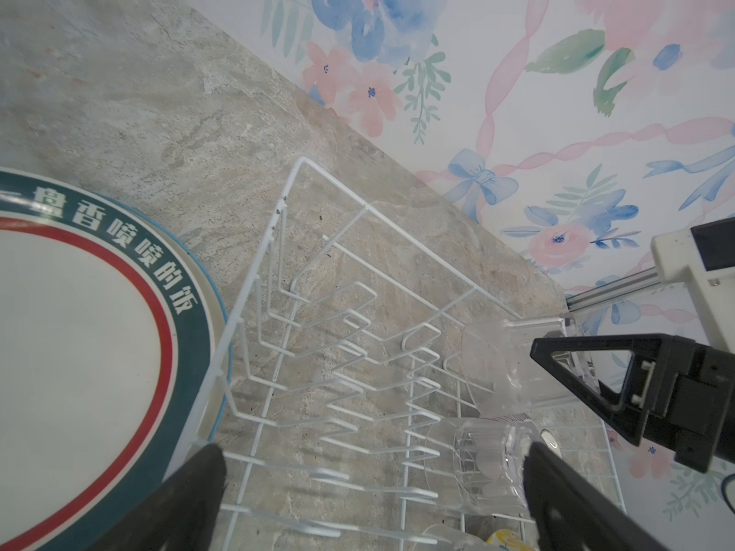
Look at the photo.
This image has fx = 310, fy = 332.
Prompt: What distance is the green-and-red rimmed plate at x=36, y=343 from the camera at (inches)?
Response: 6.7

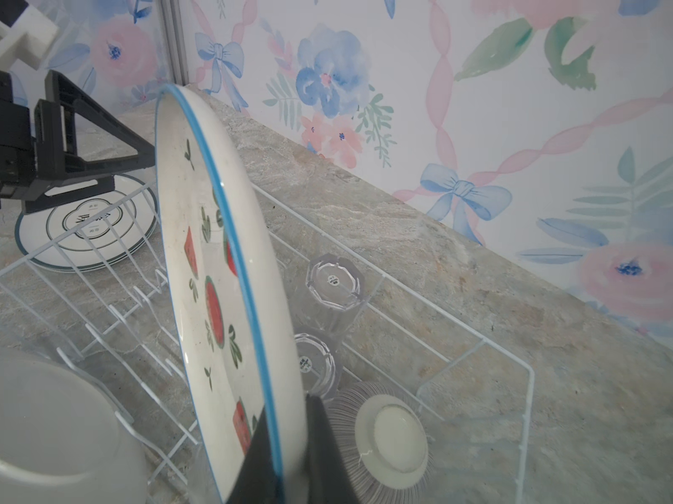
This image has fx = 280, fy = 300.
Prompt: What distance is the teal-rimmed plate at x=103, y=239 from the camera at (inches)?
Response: 14.2

